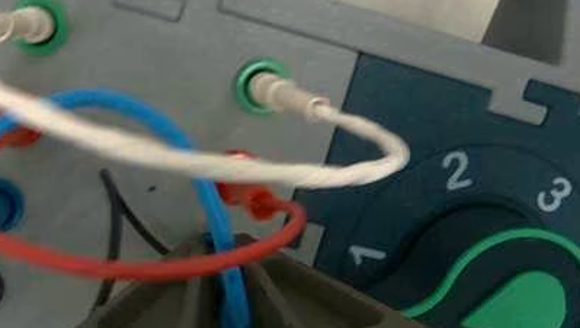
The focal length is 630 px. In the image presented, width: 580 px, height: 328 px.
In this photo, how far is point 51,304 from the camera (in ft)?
0.512

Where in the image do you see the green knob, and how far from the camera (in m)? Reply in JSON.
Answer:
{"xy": [515, 309], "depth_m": 0.163}

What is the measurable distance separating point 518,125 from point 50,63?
4.77 inches

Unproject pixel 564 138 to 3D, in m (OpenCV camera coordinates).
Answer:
(0.071, -0.007, 0.181)

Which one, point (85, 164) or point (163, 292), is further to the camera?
point (85, 164)

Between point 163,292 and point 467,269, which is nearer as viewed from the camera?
point 163,292

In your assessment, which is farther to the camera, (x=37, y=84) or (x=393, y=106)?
(x=393, y=106)

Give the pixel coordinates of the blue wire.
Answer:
(73, 100)

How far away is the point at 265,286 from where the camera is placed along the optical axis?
0.347ft

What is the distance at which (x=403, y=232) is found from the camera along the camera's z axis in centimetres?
17.5

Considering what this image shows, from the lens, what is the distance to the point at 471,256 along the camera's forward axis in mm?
156

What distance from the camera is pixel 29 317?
6.11 inches

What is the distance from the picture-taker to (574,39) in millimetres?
176

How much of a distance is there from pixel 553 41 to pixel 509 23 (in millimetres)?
18

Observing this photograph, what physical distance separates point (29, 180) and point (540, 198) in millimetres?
134

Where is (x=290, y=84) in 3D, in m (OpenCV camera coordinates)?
(-0.001, -0.018, 0.146)

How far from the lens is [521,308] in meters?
0.163

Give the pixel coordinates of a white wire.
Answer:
(140, 145)

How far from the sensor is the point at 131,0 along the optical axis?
0.146m

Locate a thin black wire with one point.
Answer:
(117, 224)

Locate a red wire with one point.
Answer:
(42, 257)
